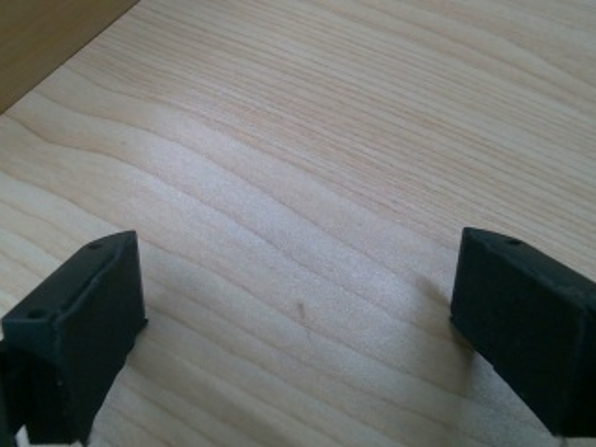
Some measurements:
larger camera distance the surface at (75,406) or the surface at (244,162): the surface at (244,162)
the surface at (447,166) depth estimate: 12.8 cm
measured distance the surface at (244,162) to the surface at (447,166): 6.2 cm
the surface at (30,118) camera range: 12.6 cm
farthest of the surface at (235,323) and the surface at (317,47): the surface at (317,47)
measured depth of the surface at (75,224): 10.9 cm
